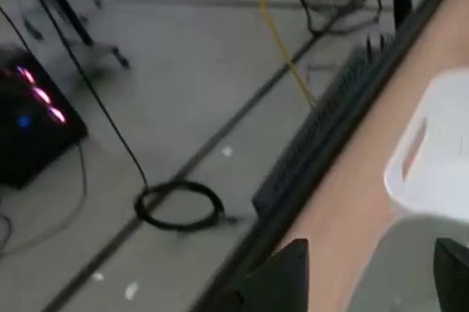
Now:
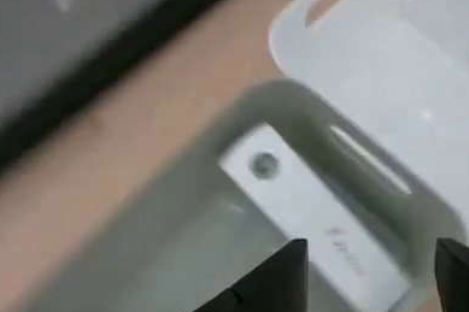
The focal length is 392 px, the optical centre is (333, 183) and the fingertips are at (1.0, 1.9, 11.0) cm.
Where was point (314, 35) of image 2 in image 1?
[413, 186]
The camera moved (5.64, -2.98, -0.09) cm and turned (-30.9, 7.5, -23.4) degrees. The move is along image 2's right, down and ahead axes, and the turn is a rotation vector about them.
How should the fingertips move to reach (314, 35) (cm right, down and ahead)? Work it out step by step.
Match in image 1: (413, 186)
Lens distortion: small
Without the rotation = (413, 186) rotated by (30.9, -7.5, 23.4) degrees = (406, -11)
Shift in x = 406 - 314 = 92 px
Pixels from centre = 406 - 333 = 73 px
Depth = (focal length * move right - pixels from centre * move ahead) / shift = (392 * 5.64 - 73 * (-0.09)) / 92 = (2210.88 - (-6.57)) / 92 = 2217.45 / 92 = 24.1 cm
Right of the camera = (x - centre x) * depth / focal length = (314 - 333) * 24.1 / 392 = -1.2 cm
Down from the camera = (y - centre y) * depth / focal length = (35 - 183) * 24.1 / 392 = -9.1 cm
From the fingertips = (right, down, depth) - fingertips = (-1.2, -9.1, 24.1) - (1.0, 1.9, 11.0) = (-2.2, -11.0, 13.1) cm
Would the fingertips close on that exact spot? no
